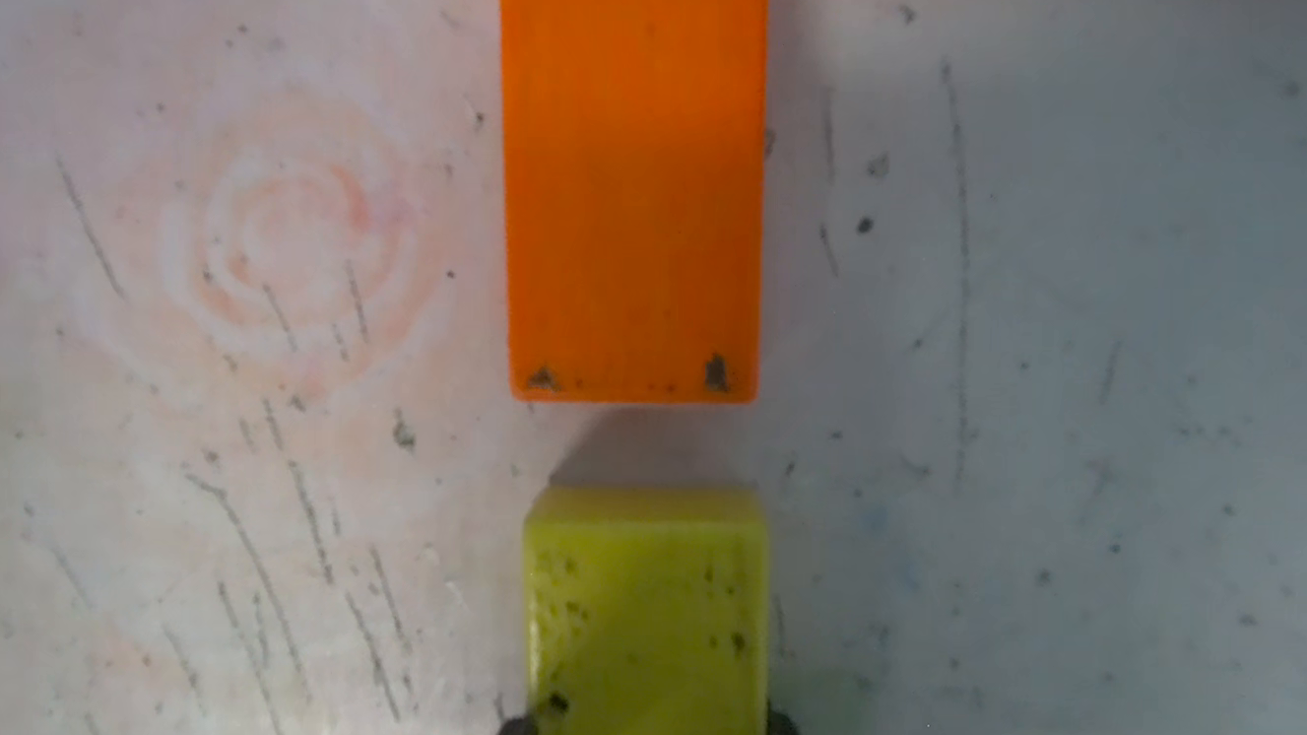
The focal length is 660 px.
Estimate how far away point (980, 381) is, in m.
0.086
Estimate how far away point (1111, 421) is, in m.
0.086
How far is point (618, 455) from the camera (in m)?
0.092
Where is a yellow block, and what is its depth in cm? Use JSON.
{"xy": [645, 563], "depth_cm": 7.5}
